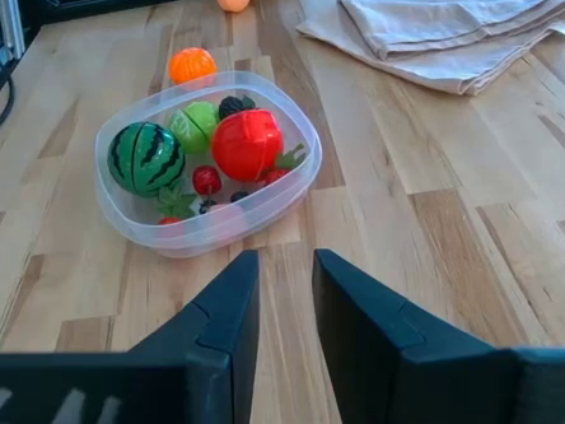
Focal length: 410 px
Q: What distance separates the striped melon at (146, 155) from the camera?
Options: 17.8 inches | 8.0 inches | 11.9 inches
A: 11.9 inches
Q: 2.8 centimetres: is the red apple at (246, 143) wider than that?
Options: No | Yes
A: Yes
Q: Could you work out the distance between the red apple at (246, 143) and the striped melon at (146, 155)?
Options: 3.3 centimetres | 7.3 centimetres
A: 7.3 centimetres
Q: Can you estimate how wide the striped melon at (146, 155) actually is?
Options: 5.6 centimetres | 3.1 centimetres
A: 5.6 centimetres
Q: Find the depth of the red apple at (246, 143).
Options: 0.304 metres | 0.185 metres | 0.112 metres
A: 0.304 metres
